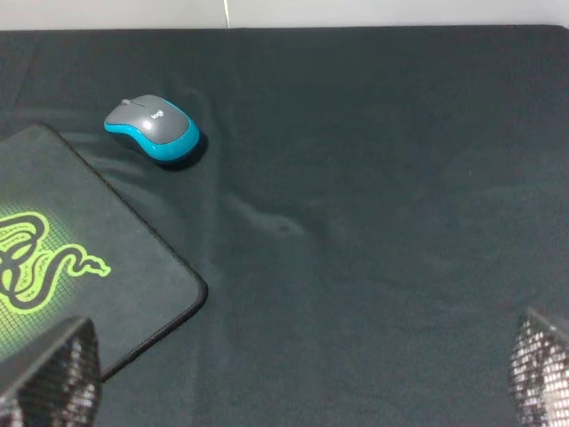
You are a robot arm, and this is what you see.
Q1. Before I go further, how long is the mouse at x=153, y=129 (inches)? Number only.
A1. 3.2

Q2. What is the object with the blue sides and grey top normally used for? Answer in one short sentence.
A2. It is a computer mouse, used to move a pointer and click on things on a screen.

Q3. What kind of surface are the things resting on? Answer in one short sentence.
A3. They are resting on a flat surface covered with dark, slightly wrinkled cloth.

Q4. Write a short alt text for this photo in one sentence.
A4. A grey and blue computer mouse sits near a black mat with a green snake logo on a dark cloth, with gripper fingers at the lower edges.

